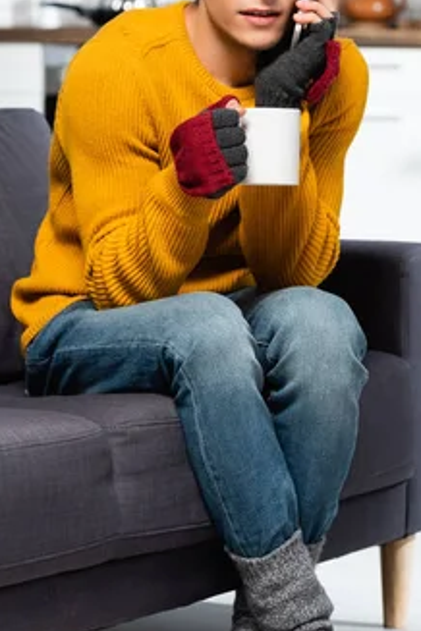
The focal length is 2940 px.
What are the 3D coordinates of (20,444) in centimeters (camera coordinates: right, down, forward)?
(-21, 14, 319)

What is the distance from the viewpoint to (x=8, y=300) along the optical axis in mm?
4101

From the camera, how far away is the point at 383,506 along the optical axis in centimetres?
401

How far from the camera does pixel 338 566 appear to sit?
4822 mm

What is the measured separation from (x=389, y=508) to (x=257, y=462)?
65 cm

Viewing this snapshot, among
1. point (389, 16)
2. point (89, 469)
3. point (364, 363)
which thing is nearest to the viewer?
point (89, 469)

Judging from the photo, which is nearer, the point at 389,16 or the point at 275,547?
the point at 275,547

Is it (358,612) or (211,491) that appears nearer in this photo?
(211,491)

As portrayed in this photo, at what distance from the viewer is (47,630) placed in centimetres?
329

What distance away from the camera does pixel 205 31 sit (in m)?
3.78

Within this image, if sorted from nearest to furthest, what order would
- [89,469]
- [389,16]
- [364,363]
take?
[89,469] < [364,363] < [389,16]

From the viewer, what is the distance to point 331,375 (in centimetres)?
351

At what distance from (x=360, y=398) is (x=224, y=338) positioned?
1.38 feet

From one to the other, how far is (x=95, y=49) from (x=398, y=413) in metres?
0.66

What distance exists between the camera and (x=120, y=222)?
359cm

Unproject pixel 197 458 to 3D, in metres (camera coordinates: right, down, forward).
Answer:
(-0.01, 0.17, 3.43)

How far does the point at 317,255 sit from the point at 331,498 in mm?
415

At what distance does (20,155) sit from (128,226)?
0.83m

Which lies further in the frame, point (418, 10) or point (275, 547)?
point (418, 10)

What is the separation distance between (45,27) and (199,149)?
4.64 m

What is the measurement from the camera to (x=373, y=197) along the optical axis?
25.2 ft

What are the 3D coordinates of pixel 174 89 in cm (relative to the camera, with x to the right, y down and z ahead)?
(-5, -29, 371)

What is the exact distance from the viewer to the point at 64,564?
10.7 feet
